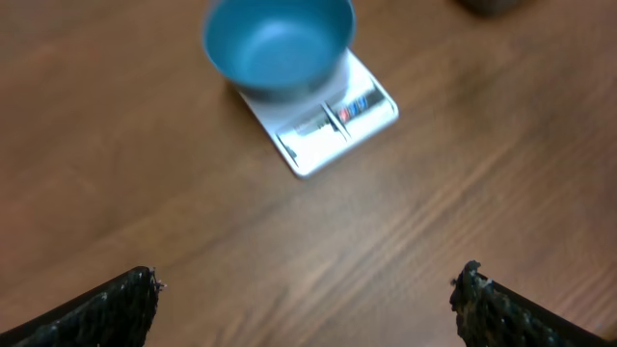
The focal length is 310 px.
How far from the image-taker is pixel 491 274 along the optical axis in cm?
32.3

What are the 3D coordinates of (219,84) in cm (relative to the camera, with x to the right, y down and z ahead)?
(-12.7, -12.6, 43.9)

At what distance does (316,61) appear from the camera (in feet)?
1.287

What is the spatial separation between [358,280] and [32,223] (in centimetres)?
40.1

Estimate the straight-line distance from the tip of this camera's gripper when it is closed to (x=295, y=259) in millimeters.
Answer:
256

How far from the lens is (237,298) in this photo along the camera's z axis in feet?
1.095

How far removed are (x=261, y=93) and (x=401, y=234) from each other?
0.215 meters

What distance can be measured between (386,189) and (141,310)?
12.20 inches

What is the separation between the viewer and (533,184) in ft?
1.162

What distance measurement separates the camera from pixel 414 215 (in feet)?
1.154

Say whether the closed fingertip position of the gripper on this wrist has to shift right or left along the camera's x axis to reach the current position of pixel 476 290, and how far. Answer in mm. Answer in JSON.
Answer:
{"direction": "right", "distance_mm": 47}

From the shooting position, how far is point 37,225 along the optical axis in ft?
1.254

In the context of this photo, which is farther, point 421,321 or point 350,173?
point 350,173

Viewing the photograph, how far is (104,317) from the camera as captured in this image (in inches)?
2.87

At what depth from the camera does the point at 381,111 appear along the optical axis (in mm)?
386

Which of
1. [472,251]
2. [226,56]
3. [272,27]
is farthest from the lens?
[272,27]

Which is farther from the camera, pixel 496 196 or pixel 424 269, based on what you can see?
pixel 496 196

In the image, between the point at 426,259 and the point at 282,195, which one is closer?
the point at 426,259

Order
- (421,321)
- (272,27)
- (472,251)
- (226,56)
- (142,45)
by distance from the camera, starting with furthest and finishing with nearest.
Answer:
(142,45) → (272,27) → (226,56) → (472,251) → (421,321)

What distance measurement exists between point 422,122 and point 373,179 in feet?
0.328

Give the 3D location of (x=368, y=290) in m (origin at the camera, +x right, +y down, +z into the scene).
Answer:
(0.062, 0.122, 0.327)

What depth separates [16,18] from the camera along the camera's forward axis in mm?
520

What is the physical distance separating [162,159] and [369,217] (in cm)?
27.1

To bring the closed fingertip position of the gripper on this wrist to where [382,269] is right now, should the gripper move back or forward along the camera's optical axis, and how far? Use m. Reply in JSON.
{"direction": "forward", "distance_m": 0.238}

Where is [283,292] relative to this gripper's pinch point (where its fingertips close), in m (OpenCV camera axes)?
(-0.026, 0.092, 0.237)

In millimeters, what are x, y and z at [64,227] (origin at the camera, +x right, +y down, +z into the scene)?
(-300, 66, 378)

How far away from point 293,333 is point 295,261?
0.232 feet
